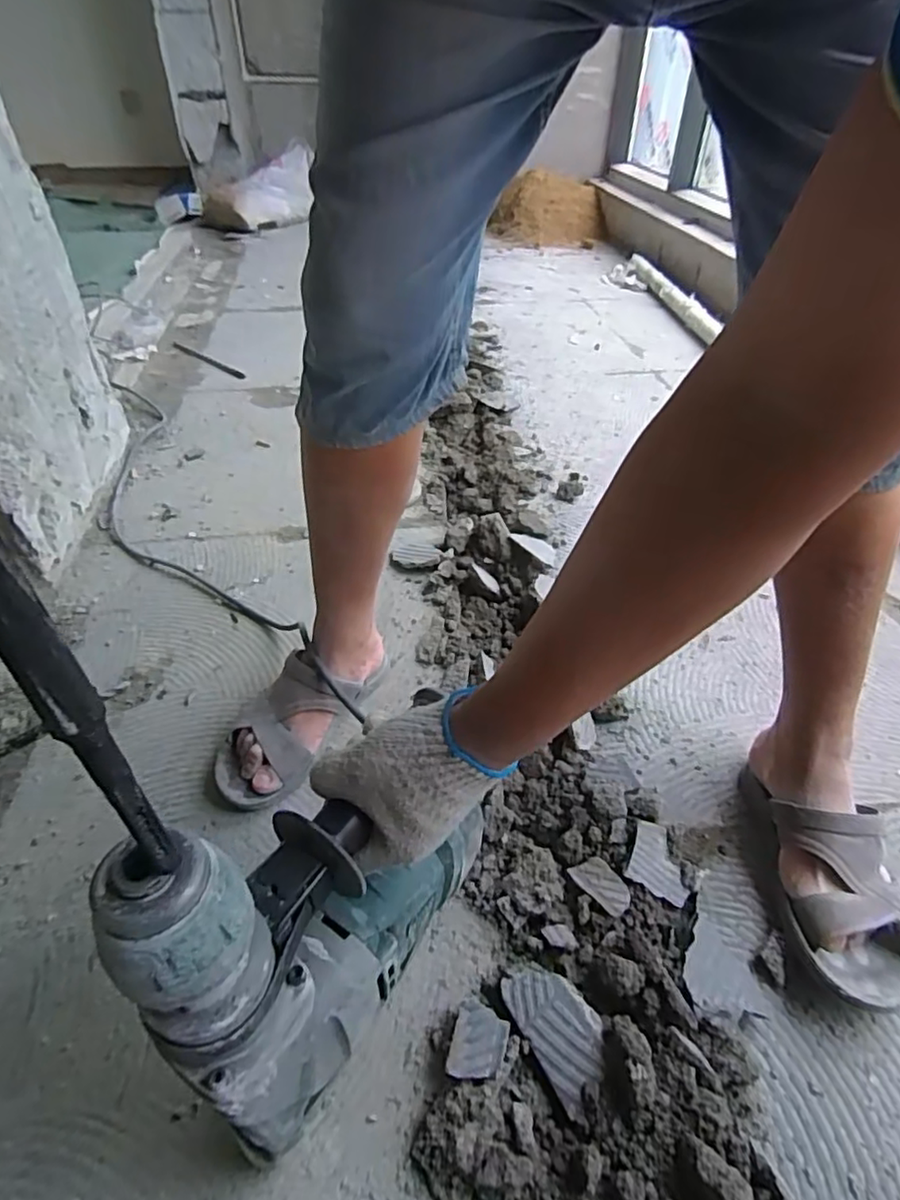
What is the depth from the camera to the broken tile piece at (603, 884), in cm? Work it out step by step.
Edge pixels: (576, 865), (624, 913)
True span across the line of sight ≈ 6.5 cm
Apparent span = √((624 - 576)² + (913 - 865)²) = 68 px
Focal length ≈ 620 px
Distance from the camera = focal length · true span / apparent span = 620 · 6.5 / 68 = 59.3 cm
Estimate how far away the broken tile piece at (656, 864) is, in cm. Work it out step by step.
Edge pixels: (665, 828), (648, 892)
True span across the line of sight ≈ 6.5 cm
Apparent span = √((665 - 648)² + (892 - 828)²) = 66 px
Distance from the camera = focal length · true span / apparent span = 620 · 6.5 / 66 = 61.1 cm
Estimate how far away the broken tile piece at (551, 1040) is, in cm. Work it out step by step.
Edge pixels: (501, 978), (582, 1122)
True span across the line of sight ≈ 13.3 cm
Apparent span = √((582 - 501)² + (1122 - 978)²) = 165 px
Distance from the camera = focal length · true span / apparent span = 620 · 13.3 / 165 = 50.0 cm
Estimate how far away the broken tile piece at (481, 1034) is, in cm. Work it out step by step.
Edge pixels: (478, 999), (458, 1080)
True span across the line of sight ≈ 6.6 cm
Apparent span = √((478 - 458)² + (1080 - 999)²) = 83 px
Distance from the camera = focal length · true span / apparent span = 620 · 6.6 / 83 = 49.3 cm
